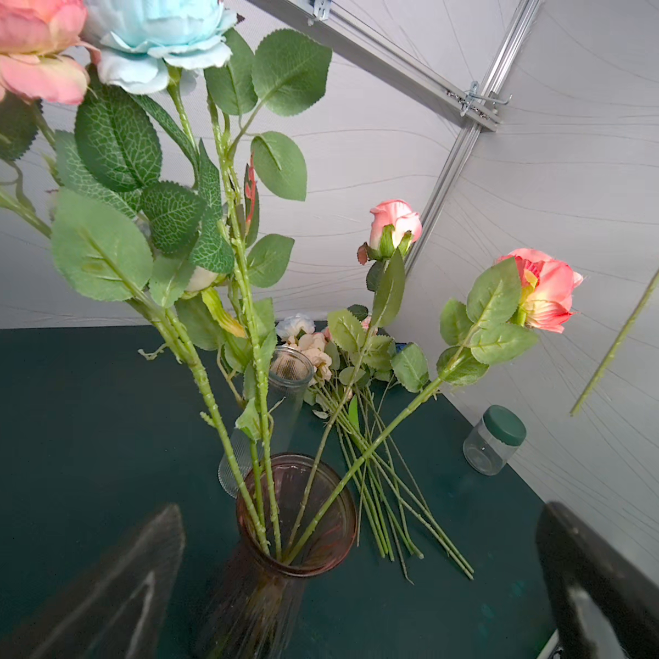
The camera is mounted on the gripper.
Measured against the coral bloom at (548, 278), the vase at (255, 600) falls to the left in the image.
In image terms, the vertical direction the vase must move to reach the coral bloom is up.
